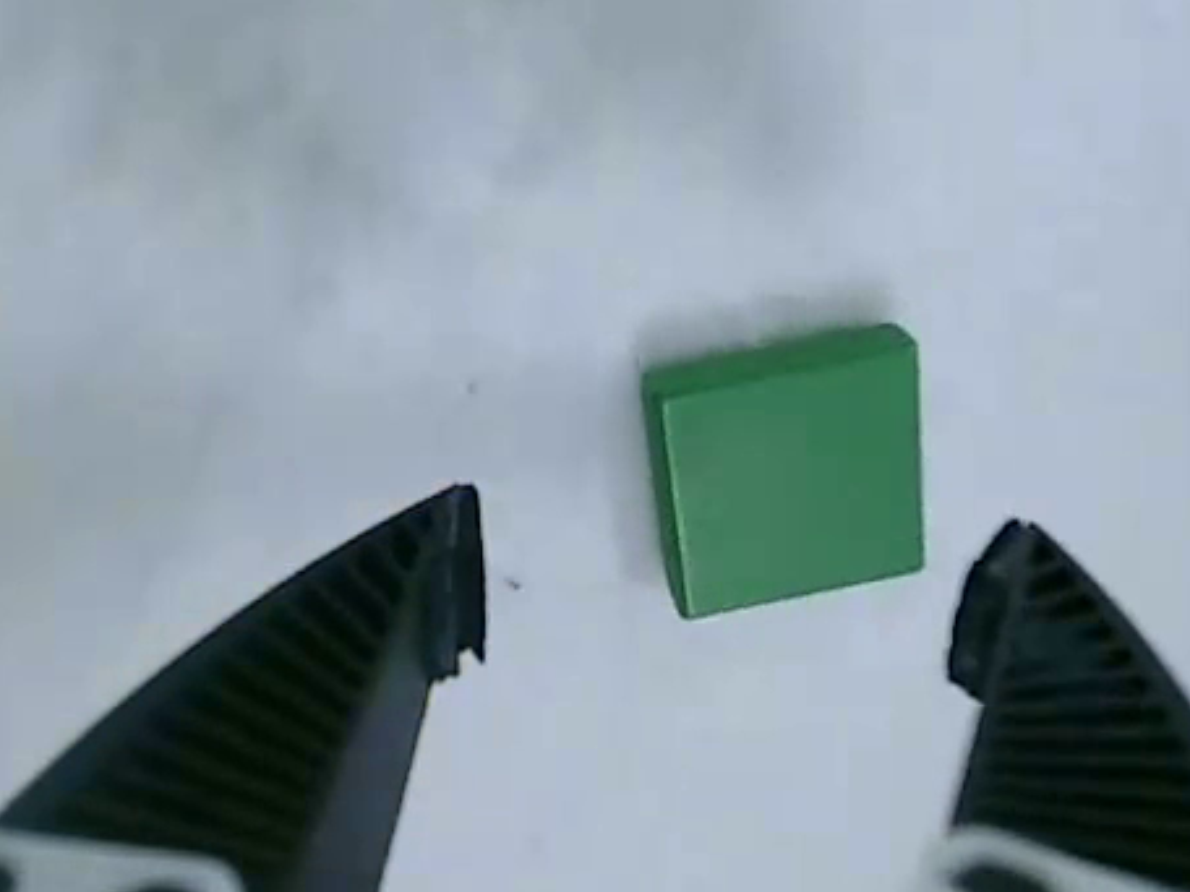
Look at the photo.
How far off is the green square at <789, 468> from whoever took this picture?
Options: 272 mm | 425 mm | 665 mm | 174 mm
174 mm
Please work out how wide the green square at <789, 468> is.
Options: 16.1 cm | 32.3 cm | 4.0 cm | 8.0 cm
4.0 cm
